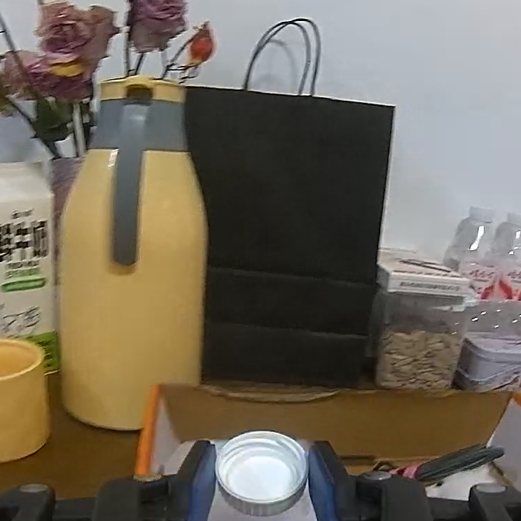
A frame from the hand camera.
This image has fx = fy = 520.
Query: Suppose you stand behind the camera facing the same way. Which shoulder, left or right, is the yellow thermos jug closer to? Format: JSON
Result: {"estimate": "left"}
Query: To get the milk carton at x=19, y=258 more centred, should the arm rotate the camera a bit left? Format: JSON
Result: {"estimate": "yes"}
